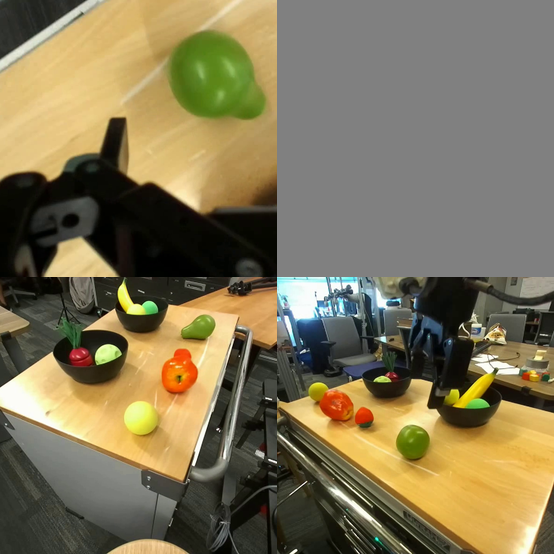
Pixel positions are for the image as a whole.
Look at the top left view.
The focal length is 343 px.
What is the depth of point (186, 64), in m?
0.23
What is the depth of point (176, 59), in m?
0.24
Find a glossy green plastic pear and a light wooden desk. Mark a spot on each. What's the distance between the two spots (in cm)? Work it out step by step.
Glossy green plastic pear: at (210, 74), depth ≈ 22.9 cm
Light wooden desk: at (83, 86), depth ≈ 28.8 cm
Difference in the image plane ≈ 10.1 cm
Depth difference = 28.8 − 22.9 = 5.9 cm
Total distance = √(difference in the image plane² + depth difference²) = √(10.1² + 5.9²) = 11.7 cm
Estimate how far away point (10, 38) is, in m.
0.98
